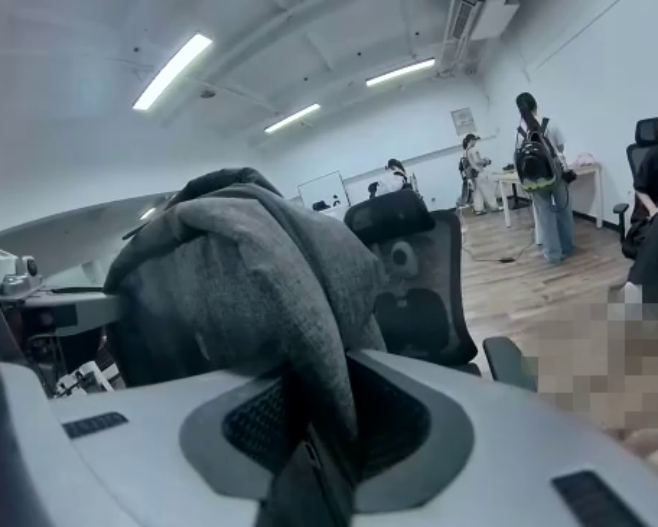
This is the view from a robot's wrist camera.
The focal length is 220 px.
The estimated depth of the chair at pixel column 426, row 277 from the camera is 0.81 metres.
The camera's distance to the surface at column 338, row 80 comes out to 3.54 metres.
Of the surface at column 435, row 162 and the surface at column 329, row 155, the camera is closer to the surface at column 435, row 162.
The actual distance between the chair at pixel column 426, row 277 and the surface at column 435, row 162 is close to 4.86 metres.
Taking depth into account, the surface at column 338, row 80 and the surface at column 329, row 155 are 1.92 metres apart.
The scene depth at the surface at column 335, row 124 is 4.88 metres.
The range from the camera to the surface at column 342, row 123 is 4.82 metres.
